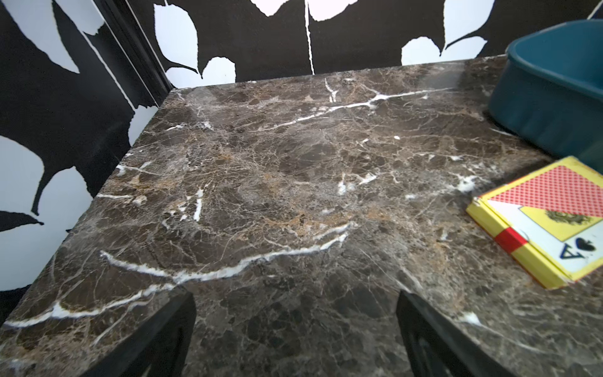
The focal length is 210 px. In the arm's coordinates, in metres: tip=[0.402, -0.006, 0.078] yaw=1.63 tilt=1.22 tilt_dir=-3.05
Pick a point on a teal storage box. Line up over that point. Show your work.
Teal storage box: pixel (547, 95)
Spot straight below the gripper: (306, 332)
Offset right in the image: about 0.222 m
Offset up in the image: about 0.150 m
Image right, in the arm's axes = (cos(yaw), sin(yaw)) = (cos(1.63), sin(1.63)) = (-0.059, 0.998)
Image up, in the arm's axes = (-sin(yaw), cos(yaw)) = (-0.998, -0.059)
Move = offset right * image right + offset up * image up = 0.222 * (-0.059, 0.998) + 0.150 * (-0.998, -0.059) = (-0.163, 0.213) m
New position = tip + move = (0.402, -0.006) + (-0.163, 0.213) = (0.239, 0.207) m
Distance to move = sqrt((-0.163)^2 + 0.213^2) = 0.268 m
Already lined up (within 0.02 m)? 0.268 >= 0.02, so no
